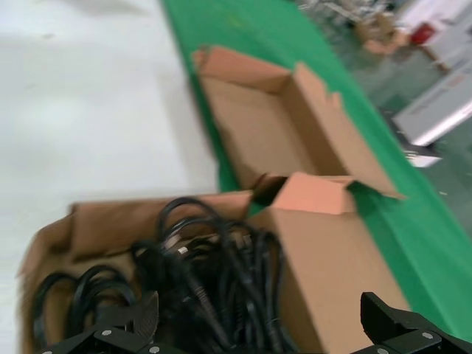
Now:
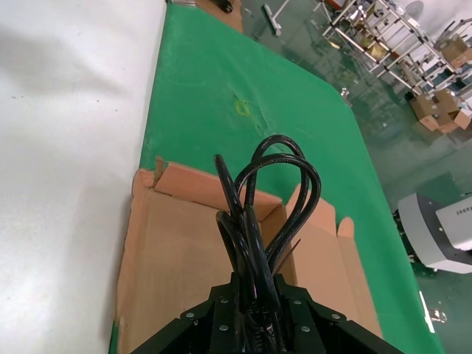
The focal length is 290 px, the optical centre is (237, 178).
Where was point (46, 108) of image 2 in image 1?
[102, 23]
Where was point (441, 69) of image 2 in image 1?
out of view
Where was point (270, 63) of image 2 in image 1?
out of view
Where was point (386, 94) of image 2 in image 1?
[329, 28]
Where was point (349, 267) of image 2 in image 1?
[346, 124]
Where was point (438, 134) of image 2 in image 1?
[381, 57]
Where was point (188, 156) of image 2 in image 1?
hidden
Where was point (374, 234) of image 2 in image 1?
[356, 105]
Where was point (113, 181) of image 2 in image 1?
[172, 70]
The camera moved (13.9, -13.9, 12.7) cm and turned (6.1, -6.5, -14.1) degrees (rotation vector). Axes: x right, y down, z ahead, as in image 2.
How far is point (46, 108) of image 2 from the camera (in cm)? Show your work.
Same point in image 1: (102, 23)
Lens distortion: small
Without the rotation = (102, 23) rotated by (-6.1, 6.5, 14.1) degrees = (180, 44)
Disparity in x = 180 - 46 = 134 px
Pixels from centre = 180 - 237 = -57 px
Depth = (focal length × move right - pixels from centre × move ahead) / disparity = (290 × 13.9 - (-57) × 12.7) / 134 = (4031 - (-723.9)) / 134 = 4754.9 / 134 = 35.5 cm
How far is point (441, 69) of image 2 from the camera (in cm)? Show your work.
Same point in image 1: out of view, so can't triangulate
Depth ≈ 427.8 cm
